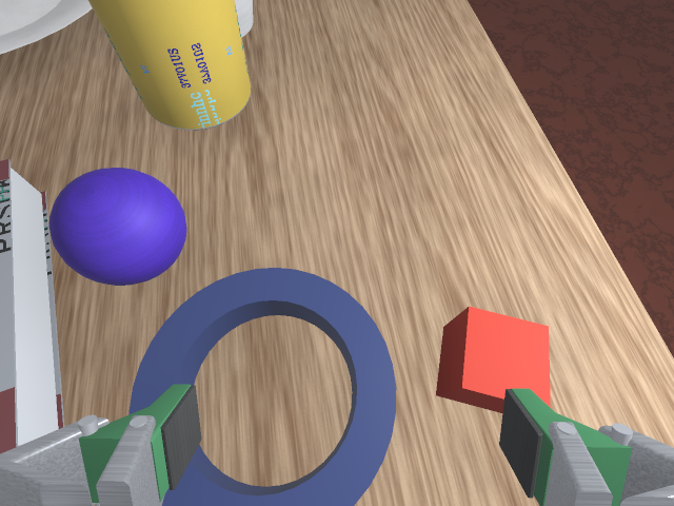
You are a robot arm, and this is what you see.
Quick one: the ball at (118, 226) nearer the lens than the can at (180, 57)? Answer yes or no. Yes
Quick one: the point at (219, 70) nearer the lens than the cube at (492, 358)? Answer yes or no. No
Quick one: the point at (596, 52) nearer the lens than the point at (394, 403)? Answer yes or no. No
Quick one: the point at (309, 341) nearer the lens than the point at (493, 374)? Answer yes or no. No
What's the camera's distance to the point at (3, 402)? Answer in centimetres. Approximately 13.7 cm
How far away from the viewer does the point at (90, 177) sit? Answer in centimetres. Approximately 15.4 cm
